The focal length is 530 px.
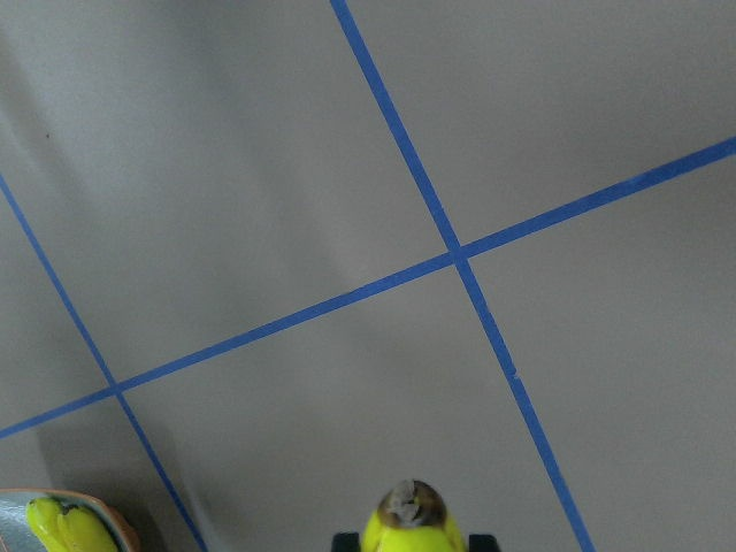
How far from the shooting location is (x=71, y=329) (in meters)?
0.561

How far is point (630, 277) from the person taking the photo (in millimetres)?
357

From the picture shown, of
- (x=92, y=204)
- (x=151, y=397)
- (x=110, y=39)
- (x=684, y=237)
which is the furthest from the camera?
(x=151, y=397)

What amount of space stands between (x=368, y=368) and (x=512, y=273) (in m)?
0.146

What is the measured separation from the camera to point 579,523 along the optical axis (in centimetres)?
42.1

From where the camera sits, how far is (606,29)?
0.322m

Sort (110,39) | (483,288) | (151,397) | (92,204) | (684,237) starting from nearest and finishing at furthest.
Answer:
(684,237) → (483,288) → (110,39) → (92,204) → (151,397)

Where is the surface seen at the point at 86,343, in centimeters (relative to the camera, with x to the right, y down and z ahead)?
(-29.7, 7.3, 55.9)

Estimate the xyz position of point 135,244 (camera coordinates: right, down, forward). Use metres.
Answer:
(-0.219, -0.028, 0.497)

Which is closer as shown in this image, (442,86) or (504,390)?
(442,86)

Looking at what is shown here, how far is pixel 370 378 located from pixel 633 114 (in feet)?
0.907

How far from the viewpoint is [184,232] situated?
47.4 cm

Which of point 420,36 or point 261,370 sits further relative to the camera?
point 261,370

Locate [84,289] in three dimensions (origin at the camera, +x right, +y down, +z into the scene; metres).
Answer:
(-0.288, 0.015, 0.537)

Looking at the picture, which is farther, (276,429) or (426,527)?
(276,429)

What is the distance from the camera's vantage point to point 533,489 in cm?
42.6

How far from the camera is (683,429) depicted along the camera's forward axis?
0.373 m

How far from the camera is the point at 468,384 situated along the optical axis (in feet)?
1.378

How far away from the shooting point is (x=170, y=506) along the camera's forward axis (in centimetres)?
58.7

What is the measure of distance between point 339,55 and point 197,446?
0.404 meters

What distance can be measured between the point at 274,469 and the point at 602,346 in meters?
0.325

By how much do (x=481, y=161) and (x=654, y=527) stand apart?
1.001 feet

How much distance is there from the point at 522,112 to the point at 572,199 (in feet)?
0.220
